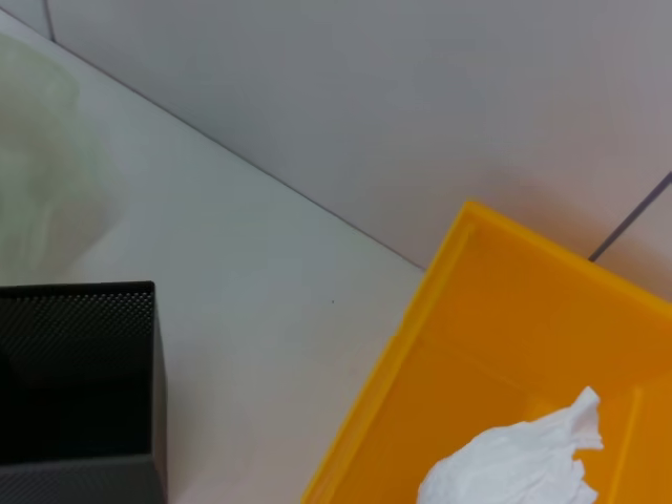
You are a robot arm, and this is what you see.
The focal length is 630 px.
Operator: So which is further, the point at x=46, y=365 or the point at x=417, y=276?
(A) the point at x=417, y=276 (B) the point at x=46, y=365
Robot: A
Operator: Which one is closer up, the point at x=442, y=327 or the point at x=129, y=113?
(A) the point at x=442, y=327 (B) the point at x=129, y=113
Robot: A
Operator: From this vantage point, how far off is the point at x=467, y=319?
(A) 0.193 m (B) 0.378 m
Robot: B
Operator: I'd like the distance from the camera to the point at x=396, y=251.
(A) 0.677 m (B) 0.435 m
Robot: B
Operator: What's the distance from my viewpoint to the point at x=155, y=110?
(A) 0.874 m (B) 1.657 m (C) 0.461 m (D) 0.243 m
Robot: C
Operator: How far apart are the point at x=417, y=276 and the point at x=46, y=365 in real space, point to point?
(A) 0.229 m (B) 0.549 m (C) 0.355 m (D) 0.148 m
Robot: A
